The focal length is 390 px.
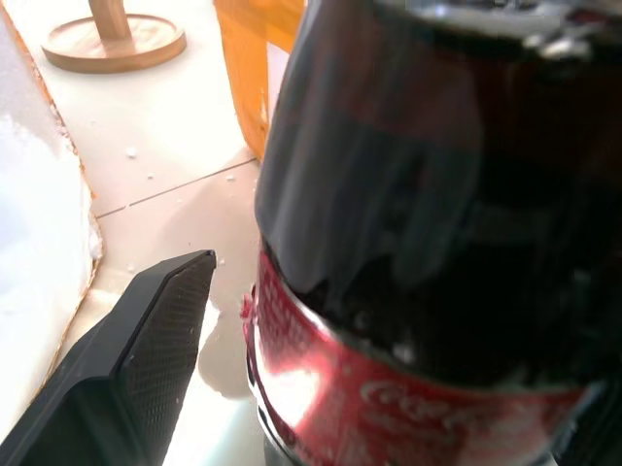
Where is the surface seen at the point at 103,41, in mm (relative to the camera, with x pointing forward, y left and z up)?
(352, 192, 179)

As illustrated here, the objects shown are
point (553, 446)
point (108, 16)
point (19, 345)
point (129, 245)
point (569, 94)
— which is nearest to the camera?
point (569, 94)

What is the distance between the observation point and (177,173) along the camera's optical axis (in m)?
0.228

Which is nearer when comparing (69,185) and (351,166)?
(351,166)

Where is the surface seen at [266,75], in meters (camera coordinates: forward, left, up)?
(0.169, 0.020, 0.070)

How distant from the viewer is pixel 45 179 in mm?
142

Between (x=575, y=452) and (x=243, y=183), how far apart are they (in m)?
0.192

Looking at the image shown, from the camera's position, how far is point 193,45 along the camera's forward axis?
377 millimetres

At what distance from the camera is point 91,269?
0.563 feet

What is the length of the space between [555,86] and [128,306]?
0.072m

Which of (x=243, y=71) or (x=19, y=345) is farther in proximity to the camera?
(x=243, y=71)

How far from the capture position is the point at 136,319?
6.5cm

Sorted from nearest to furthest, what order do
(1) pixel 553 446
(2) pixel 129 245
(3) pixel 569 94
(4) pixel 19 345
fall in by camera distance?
(3) pixel 569 94, (1) pixel 553 446, (4) pixel 19 345, (2) pixel 129 245

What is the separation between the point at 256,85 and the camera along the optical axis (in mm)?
183

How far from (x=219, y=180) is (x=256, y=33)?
0.287 ft

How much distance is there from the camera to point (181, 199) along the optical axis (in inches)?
8.32

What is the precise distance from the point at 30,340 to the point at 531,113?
15.7cm

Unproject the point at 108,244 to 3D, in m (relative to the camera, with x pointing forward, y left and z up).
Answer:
(0.187, 0.099, -0.005)

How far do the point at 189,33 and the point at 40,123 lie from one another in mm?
311

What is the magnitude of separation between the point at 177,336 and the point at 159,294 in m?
0.010

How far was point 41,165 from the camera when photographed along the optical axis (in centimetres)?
14.1

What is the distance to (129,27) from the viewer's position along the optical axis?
14.42 inches

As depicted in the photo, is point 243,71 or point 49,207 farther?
point 243,71
